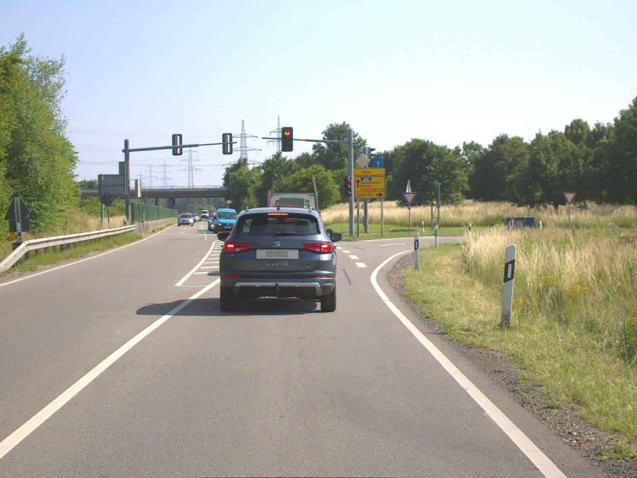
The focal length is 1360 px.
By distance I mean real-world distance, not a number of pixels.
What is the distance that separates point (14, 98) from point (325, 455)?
129ft

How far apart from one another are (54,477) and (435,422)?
123 inches

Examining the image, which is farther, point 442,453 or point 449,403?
point 449,403

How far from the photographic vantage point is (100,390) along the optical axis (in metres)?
11.5

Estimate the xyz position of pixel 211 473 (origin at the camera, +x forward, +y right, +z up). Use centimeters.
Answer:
(792, -62, -135)

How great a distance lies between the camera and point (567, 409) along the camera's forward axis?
1039 centimetres

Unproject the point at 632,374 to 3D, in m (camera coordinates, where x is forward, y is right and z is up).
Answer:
(12.73, 2.91, -1.25)

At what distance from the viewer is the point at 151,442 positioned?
899 centimetres

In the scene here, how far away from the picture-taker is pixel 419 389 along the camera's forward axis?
38.2 ft

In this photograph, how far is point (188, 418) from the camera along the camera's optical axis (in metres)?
9.99

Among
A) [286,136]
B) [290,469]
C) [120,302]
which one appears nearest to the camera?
[290,469]

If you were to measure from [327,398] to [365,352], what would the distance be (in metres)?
3.58

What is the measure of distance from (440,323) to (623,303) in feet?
9.05

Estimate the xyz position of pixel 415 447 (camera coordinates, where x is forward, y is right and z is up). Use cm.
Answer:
(886, 63, -134)

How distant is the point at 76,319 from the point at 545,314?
702 cm

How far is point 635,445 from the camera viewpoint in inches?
353

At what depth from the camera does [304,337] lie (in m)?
16.3

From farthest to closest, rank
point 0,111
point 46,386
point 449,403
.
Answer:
point 0,111
point 46,386
point 449,403

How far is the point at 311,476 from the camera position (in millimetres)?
7873

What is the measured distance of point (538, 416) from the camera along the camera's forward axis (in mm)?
10266

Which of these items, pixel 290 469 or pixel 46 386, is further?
pixel 46 386

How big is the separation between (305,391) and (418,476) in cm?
372
